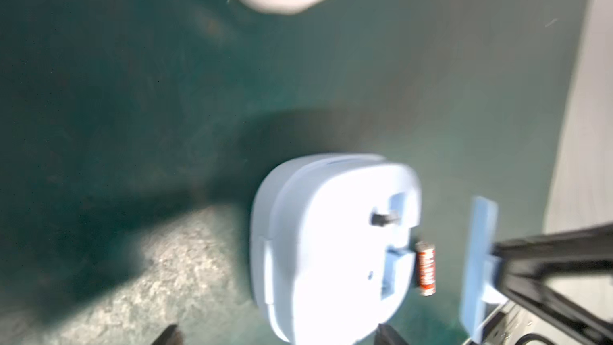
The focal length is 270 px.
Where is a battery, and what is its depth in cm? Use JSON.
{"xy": [426, 250], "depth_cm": 23.2}
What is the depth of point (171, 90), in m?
0.102
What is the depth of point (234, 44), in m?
0.112
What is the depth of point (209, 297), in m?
0.130
